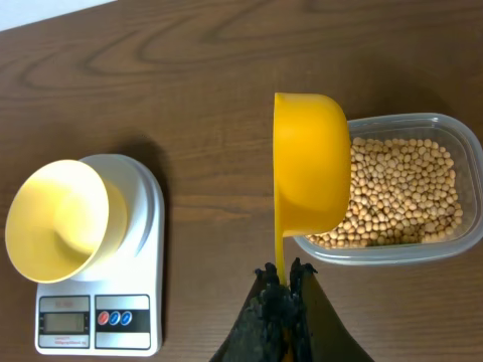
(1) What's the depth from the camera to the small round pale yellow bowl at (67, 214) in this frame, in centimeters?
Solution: roughly 35.9 cm
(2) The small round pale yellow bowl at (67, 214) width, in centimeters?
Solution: roughly 12.0 cm
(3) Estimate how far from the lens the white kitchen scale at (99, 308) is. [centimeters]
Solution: roughly 34.9 cm
